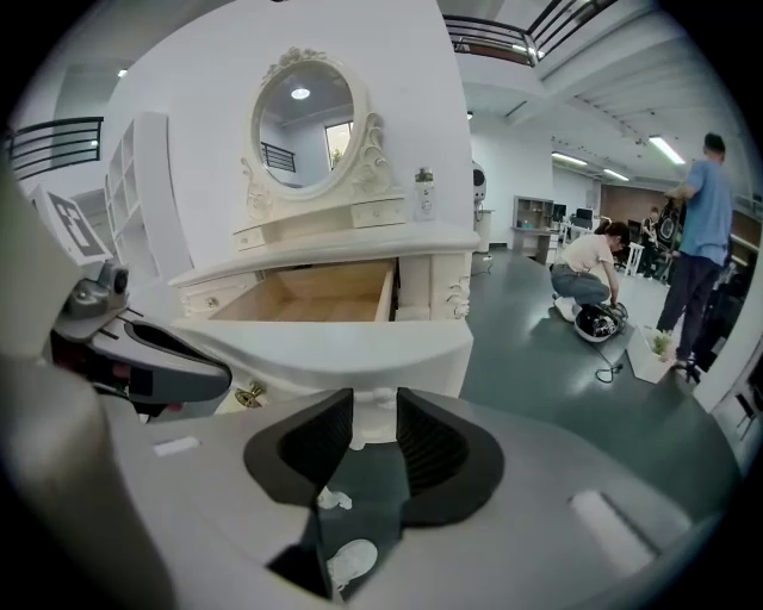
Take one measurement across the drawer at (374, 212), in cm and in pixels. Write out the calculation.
True size ≈ 17.0 cm
Edges: (351, 215), (404, 210)
Size in the image = √((404 - 351)² + (215 - 210)²) = 53 px
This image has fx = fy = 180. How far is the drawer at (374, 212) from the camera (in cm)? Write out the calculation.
Distance from the camera = focal length × true size / size in the image = 180 × 17.0 / 53 = 57.7 cm
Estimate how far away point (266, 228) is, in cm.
63.2
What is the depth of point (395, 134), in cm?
51.4
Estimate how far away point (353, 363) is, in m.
0.112
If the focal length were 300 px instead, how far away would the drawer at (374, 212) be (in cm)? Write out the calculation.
Distance from the camera = focal length × true size / size in the image = 300 × 17.0 / 53 = 96.2 cm
